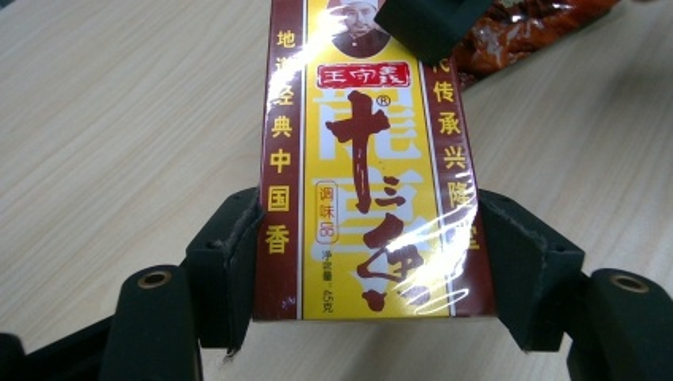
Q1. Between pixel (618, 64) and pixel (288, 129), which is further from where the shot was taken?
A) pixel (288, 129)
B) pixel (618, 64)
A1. B)

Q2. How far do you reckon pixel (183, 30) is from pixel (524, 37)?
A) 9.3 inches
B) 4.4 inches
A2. A)

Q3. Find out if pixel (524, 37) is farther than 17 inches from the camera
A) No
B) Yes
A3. A)

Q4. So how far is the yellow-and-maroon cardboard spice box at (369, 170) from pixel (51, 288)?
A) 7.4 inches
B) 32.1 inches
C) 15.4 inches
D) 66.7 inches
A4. A)

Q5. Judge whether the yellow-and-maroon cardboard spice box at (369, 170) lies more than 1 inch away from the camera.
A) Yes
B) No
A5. A)

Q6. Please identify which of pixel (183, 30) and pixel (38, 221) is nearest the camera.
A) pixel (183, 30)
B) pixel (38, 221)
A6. B)

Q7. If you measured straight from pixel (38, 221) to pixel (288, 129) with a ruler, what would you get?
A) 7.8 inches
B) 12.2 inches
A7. A)

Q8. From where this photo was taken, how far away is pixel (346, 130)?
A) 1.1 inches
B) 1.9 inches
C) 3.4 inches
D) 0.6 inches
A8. C)

